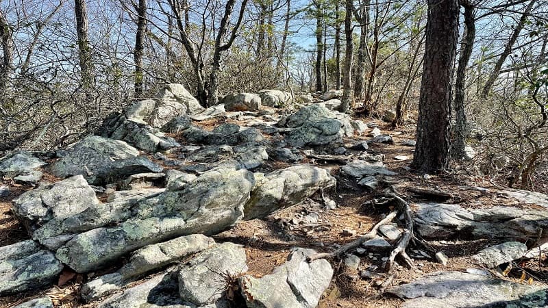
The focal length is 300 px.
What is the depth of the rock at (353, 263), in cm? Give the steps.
Opposite edges: (344, 259), (359, 264)
Real size ≈ 15.0 cm
Apparent size = √((359 - 344)² + (264 - 259)²) = 16 px
Depth = focal length · real size / apparent size = 300 · 15.0 / 16 = 281.2 cm
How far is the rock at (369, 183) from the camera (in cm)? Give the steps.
Opposite edges: (358, 181), (377, 187)
Real size ≈ 29.7 cm
Apparent size = √((377 - 358)² + (187 - 181)²) = 20 px
Depth = focal length · real size / apparent size = 300 · 29.7 / 20 = 445.5 cm
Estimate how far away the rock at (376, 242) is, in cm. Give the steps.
Opposite edges: (362, 243), (390, 244)
Real size ≈ 29.0 cm
Apparent size = √((390 - 362)² + (244 - 243)²) = 28 px
Depth = focal length · real size / apparent size = 300 · 29.0 / 28 = 310.7 cm
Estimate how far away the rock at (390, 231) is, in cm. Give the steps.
Opposite edges: (378, 231), (401, 231)
Real size ≈ 25.2 cm
Apparent size = 401 - 378 = 23 px
Depth = focal length · real size / apparent size = 300 · 25.2 / 23 = 328.7 cm
